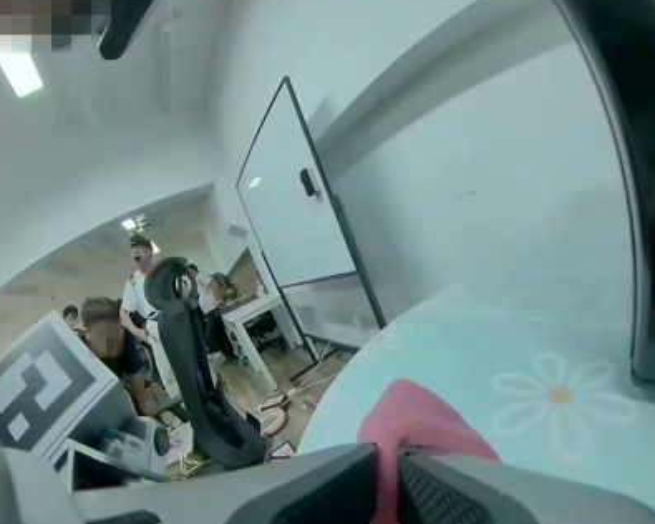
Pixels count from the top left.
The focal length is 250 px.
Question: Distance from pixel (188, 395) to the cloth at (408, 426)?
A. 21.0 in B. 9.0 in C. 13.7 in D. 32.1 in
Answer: D

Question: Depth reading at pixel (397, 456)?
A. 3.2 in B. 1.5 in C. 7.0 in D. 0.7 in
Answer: A

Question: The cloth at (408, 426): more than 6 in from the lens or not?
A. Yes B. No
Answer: B

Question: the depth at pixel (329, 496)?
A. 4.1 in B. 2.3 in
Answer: B

